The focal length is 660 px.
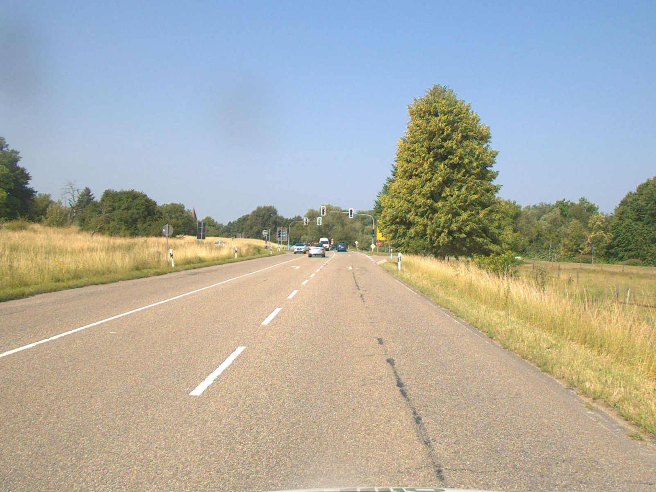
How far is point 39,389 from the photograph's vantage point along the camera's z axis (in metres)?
6.89

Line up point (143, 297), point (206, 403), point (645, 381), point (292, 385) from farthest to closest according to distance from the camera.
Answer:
point (143, 297) → point (645, 381) → point (292, 385) → point (206, 403)

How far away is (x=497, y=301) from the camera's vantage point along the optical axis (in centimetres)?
1879

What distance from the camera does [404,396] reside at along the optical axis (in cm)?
666

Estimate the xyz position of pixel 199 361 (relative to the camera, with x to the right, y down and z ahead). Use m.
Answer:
(-1.63, 1.39, 8.50)

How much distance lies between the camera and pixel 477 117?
175ft

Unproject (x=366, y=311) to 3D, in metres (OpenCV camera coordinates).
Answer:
(0.88, 1.42, 14.95)

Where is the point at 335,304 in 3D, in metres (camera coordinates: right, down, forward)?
(0.19, 1.40, 16.85)

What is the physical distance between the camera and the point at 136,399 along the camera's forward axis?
253 inches

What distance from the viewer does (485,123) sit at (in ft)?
174

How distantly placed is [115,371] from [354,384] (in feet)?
9.20

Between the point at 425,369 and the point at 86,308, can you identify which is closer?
the point at 425,369

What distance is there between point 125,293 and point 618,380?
15208 mm

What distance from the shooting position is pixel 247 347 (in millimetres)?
9733

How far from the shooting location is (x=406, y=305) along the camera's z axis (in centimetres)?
1651

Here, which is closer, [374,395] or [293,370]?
[374,395]

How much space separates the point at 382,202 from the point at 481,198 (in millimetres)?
7978

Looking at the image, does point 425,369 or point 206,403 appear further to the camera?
point 425,369

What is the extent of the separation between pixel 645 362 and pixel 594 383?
3399 mm

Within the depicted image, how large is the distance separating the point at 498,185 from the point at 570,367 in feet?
154

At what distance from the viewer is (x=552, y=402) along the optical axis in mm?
6410

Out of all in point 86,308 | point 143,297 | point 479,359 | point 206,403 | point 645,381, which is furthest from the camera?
point 143,297

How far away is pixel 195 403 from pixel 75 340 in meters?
4.61
